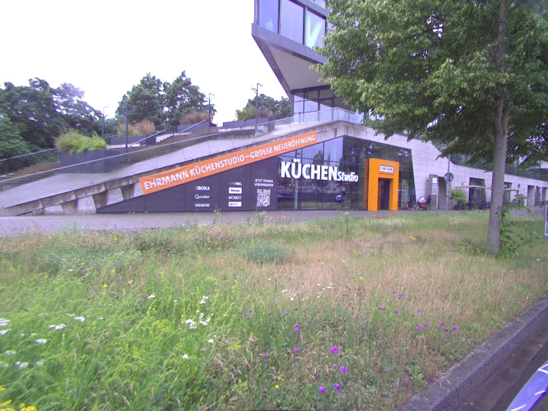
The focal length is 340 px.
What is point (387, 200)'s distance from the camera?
95.5ft

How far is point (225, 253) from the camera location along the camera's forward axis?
6.23 metres

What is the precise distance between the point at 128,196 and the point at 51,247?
11.4 metres

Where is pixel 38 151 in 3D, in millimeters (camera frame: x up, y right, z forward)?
(5184, -23607, 34215)

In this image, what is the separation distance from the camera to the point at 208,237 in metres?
7.87

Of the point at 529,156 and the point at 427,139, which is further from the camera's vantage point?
the point at 529,156

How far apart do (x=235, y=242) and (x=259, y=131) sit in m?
16.2

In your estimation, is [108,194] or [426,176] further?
[426,176]

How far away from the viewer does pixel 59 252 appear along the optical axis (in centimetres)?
515

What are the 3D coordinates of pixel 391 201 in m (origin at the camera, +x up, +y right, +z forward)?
(0.29, 10.00, 28.87)

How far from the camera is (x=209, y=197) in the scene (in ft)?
60.2

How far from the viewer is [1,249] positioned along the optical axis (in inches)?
216

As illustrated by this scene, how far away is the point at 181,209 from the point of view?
17.5m

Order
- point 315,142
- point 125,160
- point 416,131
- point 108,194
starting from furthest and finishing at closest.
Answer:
point 315,142
point 125,160
point 108,194
point 416,131

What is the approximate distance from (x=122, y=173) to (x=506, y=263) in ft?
52.0

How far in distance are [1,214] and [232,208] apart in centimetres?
1014

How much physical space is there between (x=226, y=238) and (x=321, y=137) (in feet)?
55.2

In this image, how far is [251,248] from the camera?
21.6 ft

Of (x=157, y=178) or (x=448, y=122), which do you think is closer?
(x=448, y=122)

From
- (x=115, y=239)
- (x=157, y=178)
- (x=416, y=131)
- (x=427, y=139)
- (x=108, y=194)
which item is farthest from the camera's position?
(x=157, y=178)

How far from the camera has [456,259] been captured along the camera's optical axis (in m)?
6.25

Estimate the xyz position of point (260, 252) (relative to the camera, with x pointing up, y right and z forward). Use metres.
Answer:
(-0.82, -0.25, 6.26)

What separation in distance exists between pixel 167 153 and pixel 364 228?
13.8 metres
